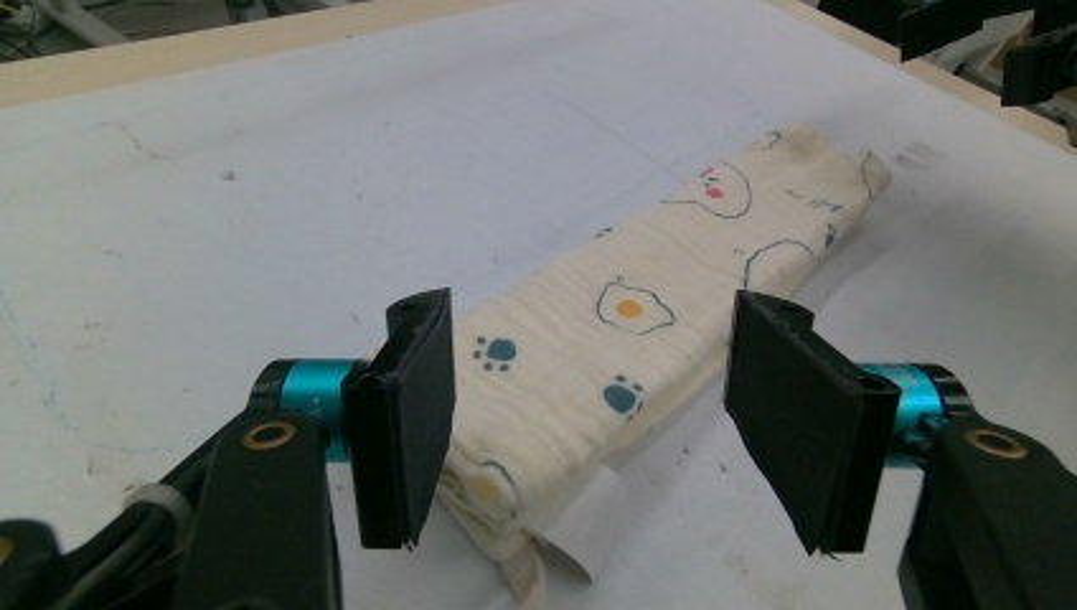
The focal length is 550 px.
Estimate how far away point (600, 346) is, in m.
0.191
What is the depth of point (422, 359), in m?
0.082
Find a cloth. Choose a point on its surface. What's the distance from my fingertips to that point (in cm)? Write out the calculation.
Where the fingertips would meet: pixel (585, 341), depth ≈ 11.4 cm
Cloth: pixel (593, 349), depth ≈ 19.0 cm
Forward = object depth - fingertip depth = 19.0 - 11.4 = 7.6 cm
Right of the fingertips ≈ 0.9 cm
Down from the fingertips ≈ 0.8 cm
Straight-line distance = √(forward² + right² + down²) = √(7.6² + 0.9² + 0.8²) = 7.7 cm
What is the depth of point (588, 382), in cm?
17.5
